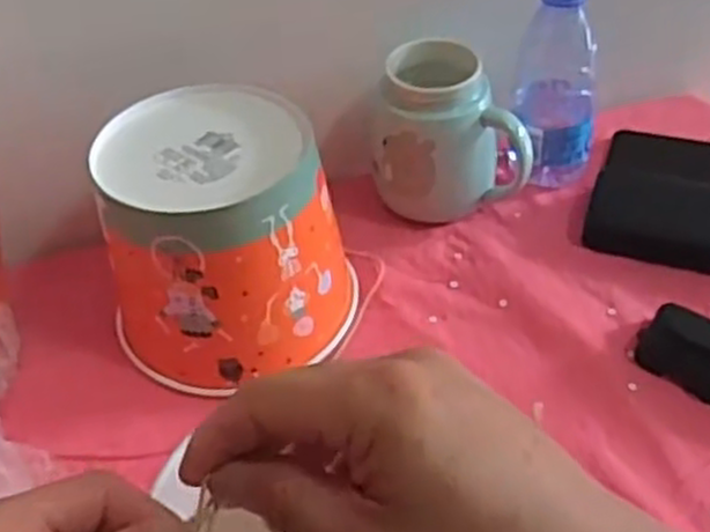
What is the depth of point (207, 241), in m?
0.50
